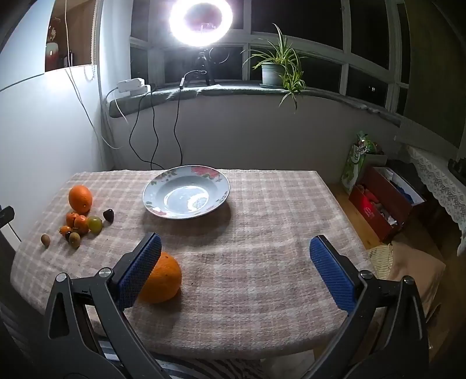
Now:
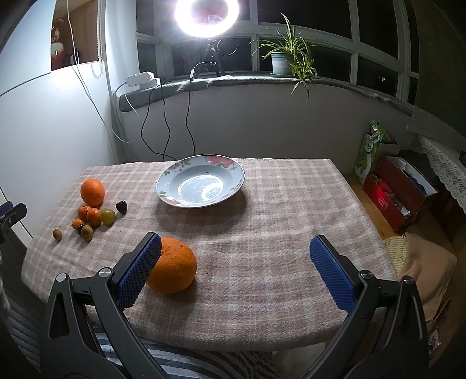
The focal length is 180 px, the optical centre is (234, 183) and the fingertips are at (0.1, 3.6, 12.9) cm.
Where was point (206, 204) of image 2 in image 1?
[191, 215]
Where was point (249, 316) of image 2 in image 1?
[233, 325]
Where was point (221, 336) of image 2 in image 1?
[206, 344]
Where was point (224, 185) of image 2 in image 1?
[209, 197]
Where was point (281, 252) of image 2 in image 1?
[264, 263]
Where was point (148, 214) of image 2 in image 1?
[134, 223]
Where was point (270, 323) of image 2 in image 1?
[254, 333]
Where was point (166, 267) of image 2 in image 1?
[152, 277]
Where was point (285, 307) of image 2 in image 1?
[268, 317]
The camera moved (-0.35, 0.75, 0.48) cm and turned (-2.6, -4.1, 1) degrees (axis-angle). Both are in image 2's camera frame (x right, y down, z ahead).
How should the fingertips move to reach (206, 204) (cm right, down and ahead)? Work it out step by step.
Match in image 1: (191, 215)
Lens distortion: small
Corrected for the turn = (191, 215) rotated by (2.6, 4.1, -1) degrees = (205, 207)
Parallax in y = 207 - 204 = 3 px, too small to triangulate
Estimated depth ~ 29.8 cm
Right of the camera = (x - centre x) * depth / focal length = (206 - 234) * 29.8 / 180 = -4.6 cm
Down from the camera = (y - centre y) * depth / focal length = (204 - 183) * 29.8 / 180 = 3.5 cm
Offset = (right, down, depth) - fingertips = (-4.6, 3.5, 29.8) - (0.1, 3.6, 12.9) = (-4.7, -0.1, 16.9) cm
Between the fingers? no
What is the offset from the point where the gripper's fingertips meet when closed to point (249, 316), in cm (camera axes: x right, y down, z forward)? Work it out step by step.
Match in image 1: (233, 325)
Lens distortion: too large to triangulate
Estimated depth ~ 17.1 cm
Right of the camera ~ 1.8 cm
Down from the camera ~ 15.7 cm
Offset = (right, down, depth) - fingertips = (1.8, 15.7, 17.1) - (0.1, 3.6, 12.9) = (1.7, 12.1, 4.2) cm
Between the fingers? no
